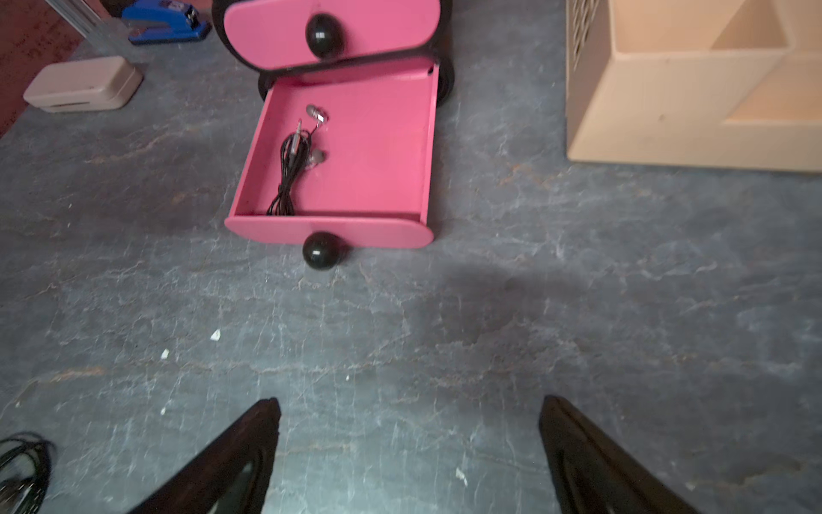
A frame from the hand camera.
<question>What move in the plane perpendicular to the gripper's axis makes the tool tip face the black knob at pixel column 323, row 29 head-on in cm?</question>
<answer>left 6.4 centimetres, up 13.0 centimetres</answer>
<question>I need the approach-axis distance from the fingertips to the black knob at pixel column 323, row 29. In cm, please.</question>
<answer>20.1 centimetres</answer>
